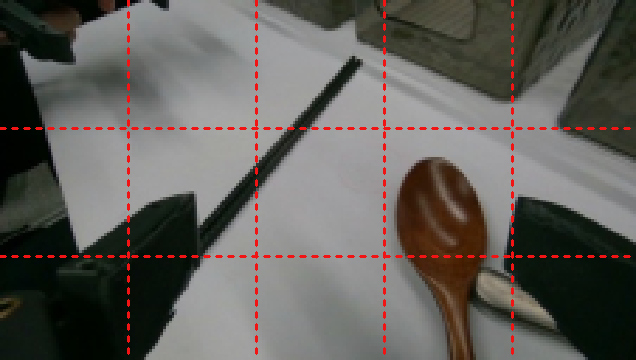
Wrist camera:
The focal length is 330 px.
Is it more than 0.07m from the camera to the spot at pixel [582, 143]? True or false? True.
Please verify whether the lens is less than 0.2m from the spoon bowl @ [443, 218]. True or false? True.
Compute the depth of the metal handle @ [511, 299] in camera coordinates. Its depth is about 0.137m.
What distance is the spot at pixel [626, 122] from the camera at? Roughly 0.162m from the viewpoint.
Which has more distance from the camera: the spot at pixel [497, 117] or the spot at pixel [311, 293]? The spot at pixel [497, 117] is further.
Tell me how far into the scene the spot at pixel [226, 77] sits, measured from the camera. The depth is 0.297m.
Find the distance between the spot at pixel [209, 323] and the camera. 0.159m from the camera.
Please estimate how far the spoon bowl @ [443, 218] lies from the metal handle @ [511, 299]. Roughly 0.043m in a straight line.
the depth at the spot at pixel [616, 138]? Somewhere near 0.170m.
